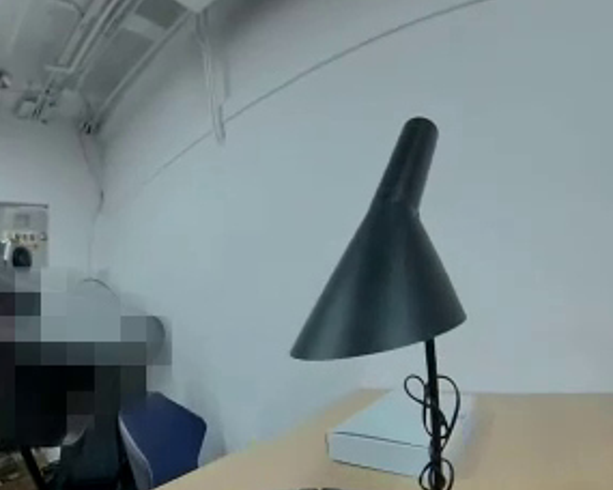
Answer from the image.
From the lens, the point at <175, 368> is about 72.2in away.
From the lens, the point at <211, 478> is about 19.6in away.
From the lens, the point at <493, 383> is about 33.7in away.
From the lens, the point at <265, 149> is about 61.6in away.
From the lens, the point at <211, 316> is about 65.2in away.
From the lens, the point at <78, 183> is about 106.4in away.
